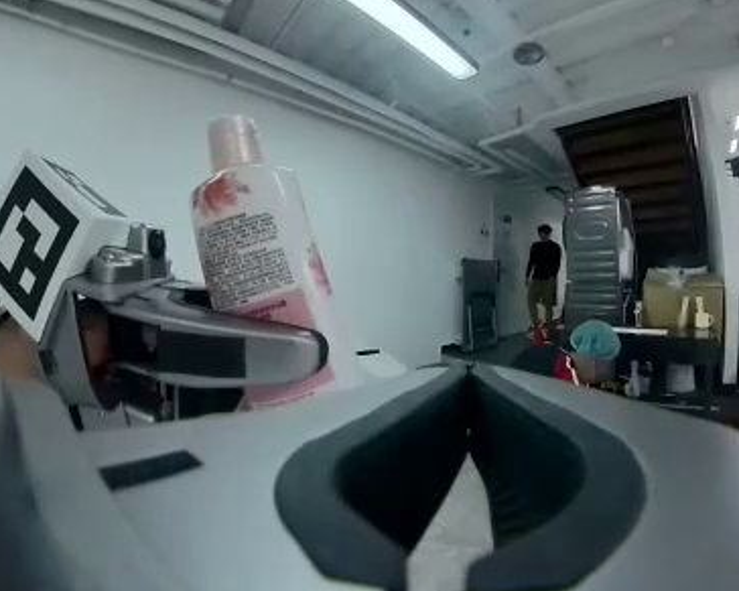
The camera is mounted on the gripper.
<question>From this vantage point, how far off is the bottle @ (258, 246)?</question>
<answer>about 7 in</answer>
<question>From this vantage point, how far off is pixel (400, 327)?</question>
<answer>about 133 in</answer>
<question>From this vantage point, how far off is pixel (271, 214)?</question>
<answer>about 7 in</answer>
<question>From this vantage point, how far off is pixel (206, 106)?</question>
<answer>about 82 in</answer>
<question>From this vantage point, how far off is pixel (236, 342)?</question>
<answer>about 6 in</answer>
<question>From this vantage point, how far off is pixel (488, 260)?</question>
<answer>about 152 in</answer>
